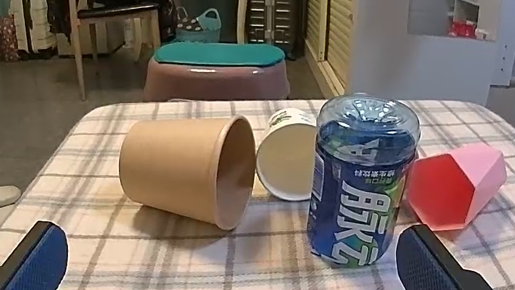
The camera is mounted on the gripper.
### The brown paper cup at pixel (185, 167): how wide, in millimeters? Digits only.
72

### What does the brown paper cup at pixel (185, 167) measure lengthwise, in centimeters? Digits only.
11.4

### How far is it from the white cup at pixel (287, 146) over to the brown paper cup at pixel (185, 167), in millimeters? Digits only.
96

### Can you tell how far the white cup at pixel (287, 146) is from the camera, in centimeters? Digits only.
33.5

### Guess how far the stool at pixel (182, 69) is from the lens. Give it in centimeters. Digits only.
87.8

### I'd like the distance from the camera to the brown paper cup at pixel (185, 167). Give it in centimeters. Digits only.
28.2

